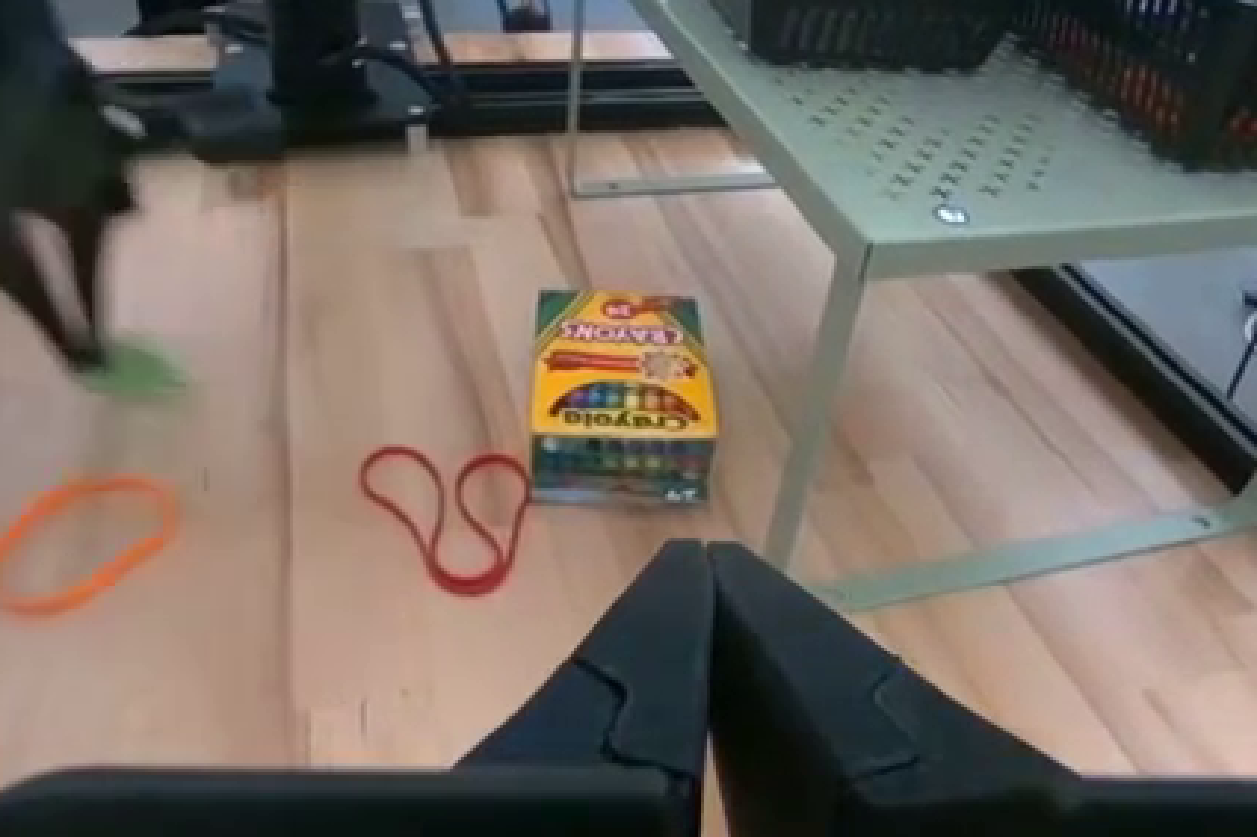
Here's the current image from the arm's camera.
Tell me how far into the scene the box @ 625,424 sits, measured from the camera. 37.4 cm
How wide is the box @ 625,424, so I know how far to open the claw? 7.3 cm
